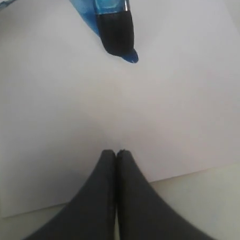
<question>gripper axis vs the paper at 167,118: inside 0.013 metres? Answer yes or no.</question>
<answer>no</answer>
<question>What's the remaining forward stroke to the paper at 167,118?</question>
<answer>about 4.4 centimetres</answer>
